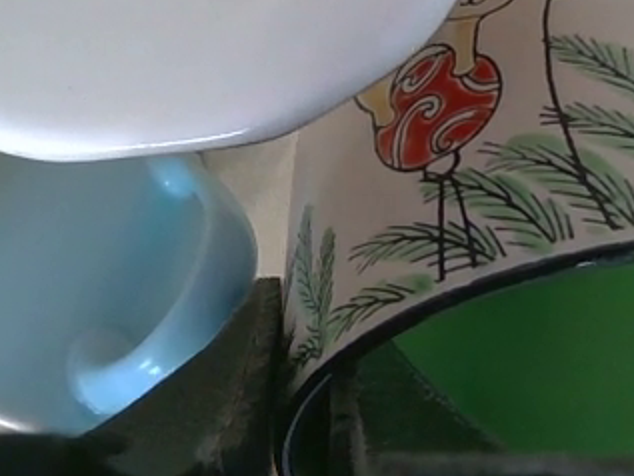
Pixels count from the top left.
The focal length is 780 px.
The light blue cup at (31,301) — depth? Answer: 0.165 m
Pixel (31,181) — depth? Answer: 0.194 m
Pixel (405,271) — depth? Answer: 0.089 m
Pixel (481,71) — depth? Answer: 0.099 m
Pixel (115,85) — depth? Answer: 0.083 m
Pixel (335,347) — depth? Answer: 0.093 m
Is pixel (605,217) less than 0.1 m out from the lens? (Y/N) Answer: Y
Pixel (543,167) is less than 0.039 m from camera, true? (Y/N) Answer: N
